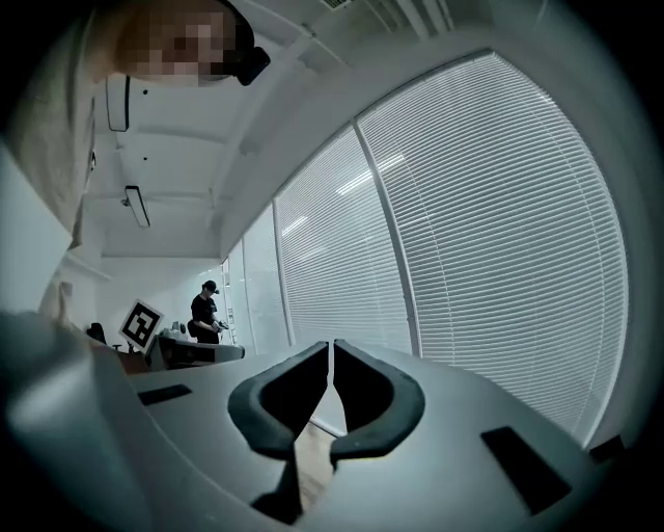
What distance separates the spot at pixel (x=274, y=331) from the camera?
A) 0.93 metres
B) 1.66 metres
B) 1.66 metres
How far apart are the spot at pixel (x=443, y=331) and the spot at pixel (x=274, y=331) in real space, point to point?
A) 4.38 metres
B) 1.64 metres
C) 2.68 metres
B) 1.64 metres
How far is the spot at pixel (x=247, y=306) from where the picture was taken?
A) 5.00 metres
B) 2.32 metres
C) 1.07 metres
B) 2.32 metres
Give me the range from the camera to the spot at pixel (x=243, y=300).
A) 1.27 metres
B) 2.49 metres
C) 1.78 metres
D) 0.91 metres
B) 2.49 metres
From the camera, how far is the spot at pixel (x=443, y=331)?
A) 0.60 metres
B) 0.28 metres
A) 0.60 metres
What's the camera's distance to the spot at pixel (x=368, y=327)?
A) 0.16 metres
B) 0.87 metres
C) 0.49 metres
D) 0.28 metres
B) 0.87 metres
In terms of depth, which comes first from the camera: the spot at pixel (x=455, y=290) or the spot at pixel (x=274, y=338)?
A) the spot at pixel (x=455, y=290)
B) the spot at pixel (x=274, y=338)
A) the spot at pixel (x=455, y=290)
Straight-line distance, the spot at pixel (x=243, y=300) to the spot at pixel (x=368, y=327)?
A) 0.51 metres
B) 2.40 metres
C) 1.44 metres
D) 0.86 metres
B) 2.40 metres
